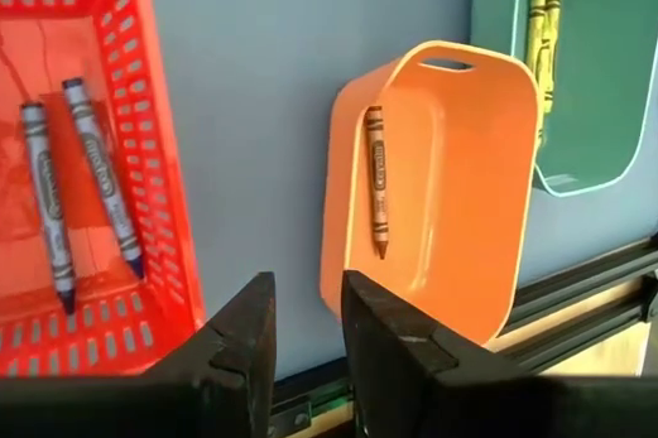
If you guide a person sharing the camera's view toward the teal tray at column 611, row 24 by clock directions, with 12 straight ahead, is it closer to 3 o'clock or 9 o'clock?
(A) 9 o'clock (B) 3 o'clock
(B) 3 o'clock
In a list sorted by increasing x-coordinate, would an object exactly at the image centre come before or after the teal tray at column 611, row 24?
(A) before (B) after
(A) before
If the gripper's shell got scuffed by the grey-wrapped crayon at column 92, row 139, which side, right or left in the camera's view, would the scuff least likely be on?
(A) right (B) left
(A) right
